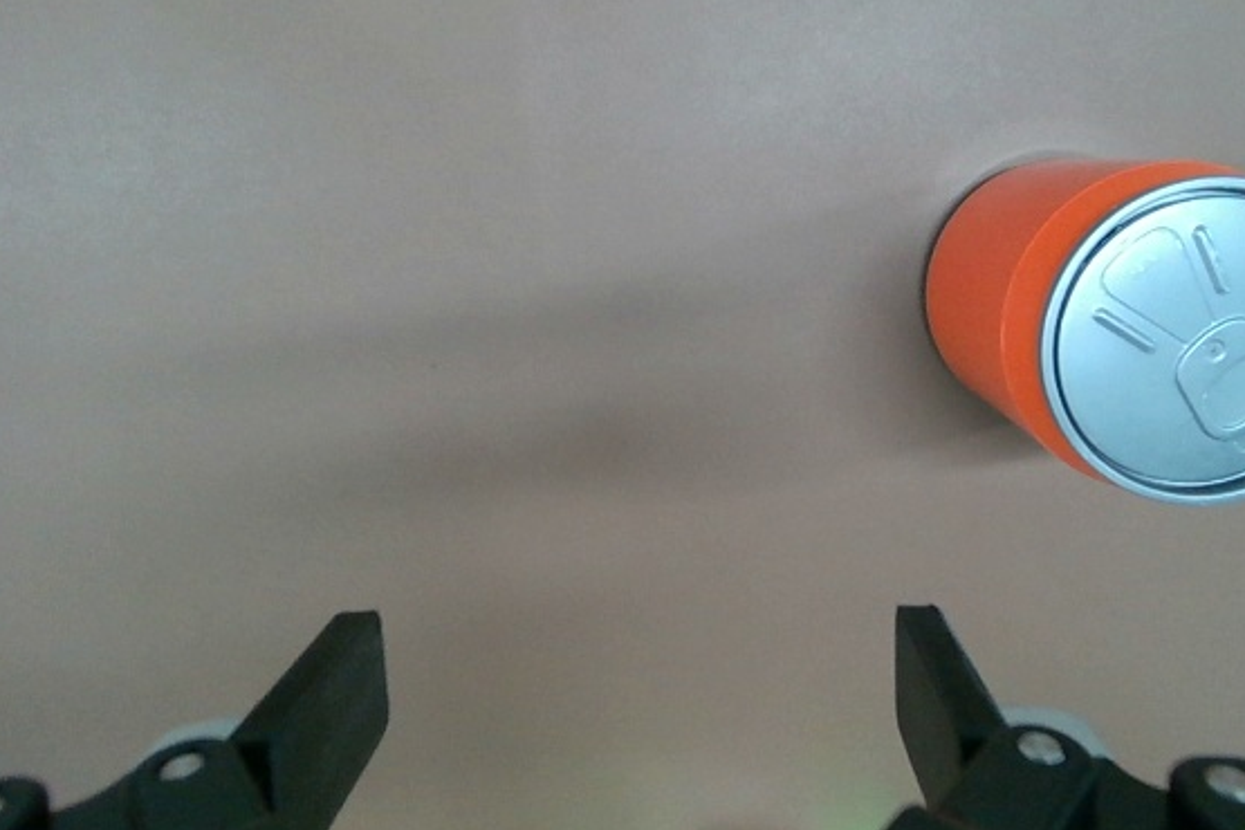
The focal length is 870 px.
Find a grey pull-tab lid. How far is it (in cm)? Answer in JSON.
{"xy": [1210, 333], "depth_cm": 42.4}
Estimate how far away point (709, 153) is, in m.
0.608
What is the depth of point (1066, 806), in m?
0.099
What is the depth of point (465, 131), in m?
0.608
